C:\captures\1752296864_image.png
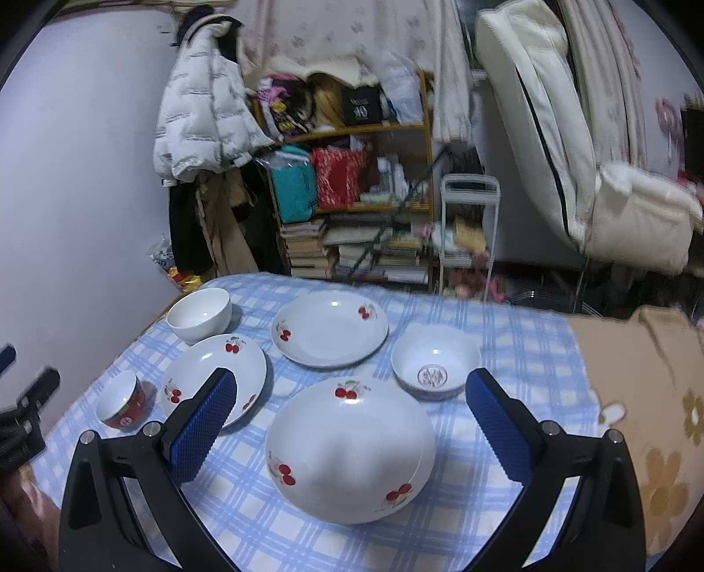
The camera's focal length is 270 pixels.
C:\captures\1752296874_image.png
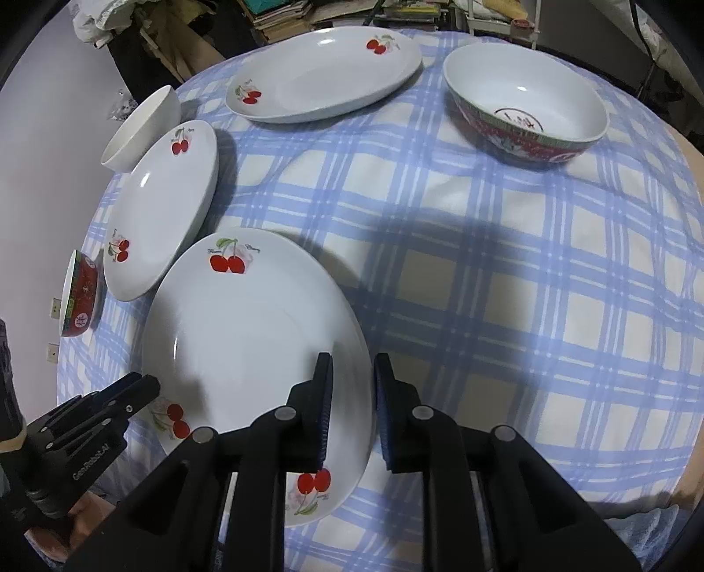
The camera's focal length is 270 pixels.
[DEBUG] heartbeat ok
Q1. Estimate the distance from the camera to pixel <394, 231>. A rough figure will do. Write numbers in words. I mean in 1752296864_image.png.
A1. One thousand one hundred fifty-two millimetres

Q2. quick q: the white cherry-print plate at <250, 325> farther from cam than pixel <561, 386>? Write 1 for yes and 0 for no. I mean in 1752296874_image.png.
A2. 1

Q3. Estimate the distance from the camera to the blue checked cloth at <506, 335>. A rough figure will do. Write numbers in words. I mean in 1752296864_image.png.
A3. Three hundred eighty-five millimetres

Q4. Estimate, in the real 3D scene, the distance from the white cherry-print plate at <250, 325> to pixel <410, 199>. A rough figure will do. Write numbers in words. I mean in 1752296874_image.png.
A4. One hundred twenty-six millimetres

